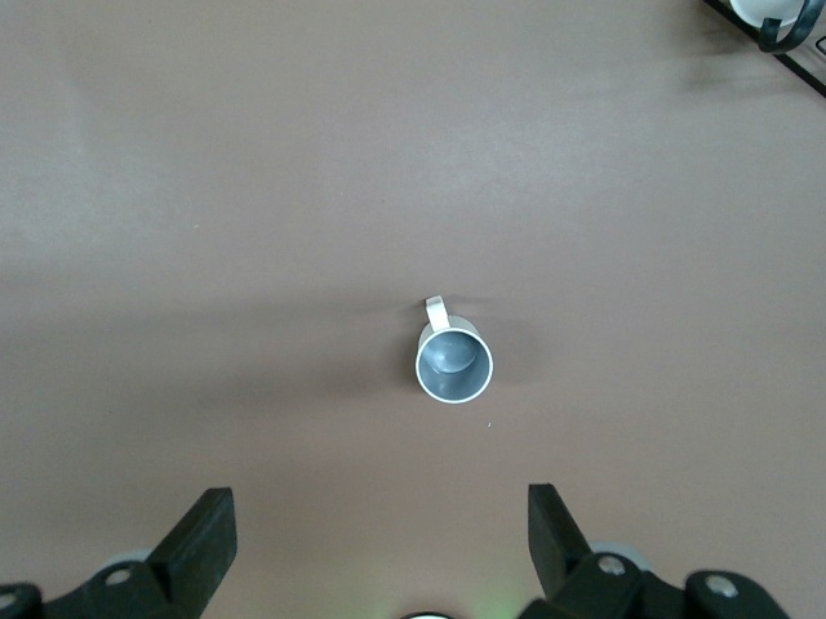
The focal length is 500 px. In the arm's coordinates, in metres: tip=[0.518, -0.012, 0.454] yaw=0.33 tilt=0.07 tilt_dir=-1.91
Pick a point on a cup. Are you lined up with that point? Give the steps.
Cup: pixel (454, 360)
Where the gripper would land: (420, 297)
Error right in the picture ≈ 0.042 m
Error up in the picture ≈ -0.075 m
Picture right, in the arm's axes = (cos(yaw), sin(yaw)) = (cos(0.33), sin(0.33)) = (0.946, 0.324)
Picture up, in the arm's axes = (-sin(yaw), cos(yaw)) = (-0.324, 0.946)
Move = error right * picture right + error up * picture up = 0.042 * (0.946, 0.324) + (-0.075) * (-0.324, 0.946) = (0.064, -0.057) m
Target = tip + move = (0.518, -0.012) + (0.064, -0.057) = (0.582, -0.069) m
Distance to move = sqrt(0.064^2 + (-0.057)^2) = 0.086 m
Lined up (within 0.02 m)? 0.086 >= 0.02, so no
